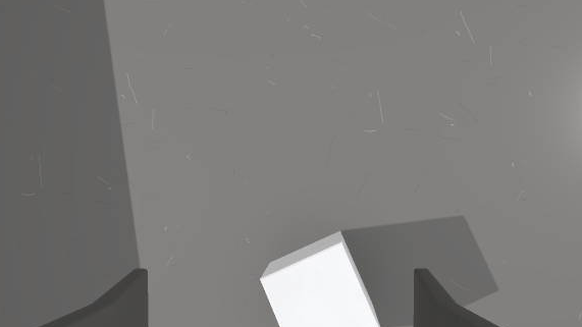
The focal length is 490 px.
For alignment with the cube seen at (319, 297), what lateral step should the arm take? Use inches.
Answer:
0.5 in right
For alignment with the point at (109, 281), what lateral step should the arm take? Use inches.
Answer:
4.5 in left
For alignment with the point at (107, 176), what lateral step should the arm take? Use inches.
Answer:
4.7 in left
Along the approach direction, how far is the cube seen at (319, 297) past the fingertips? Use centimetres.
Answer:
Approx. 10.8 cm
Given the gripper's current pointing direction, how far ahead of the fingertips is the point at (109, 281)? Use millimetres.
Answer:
Approx. 156 mm
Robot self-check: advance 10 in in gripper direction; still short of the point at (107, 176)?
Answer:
Nope
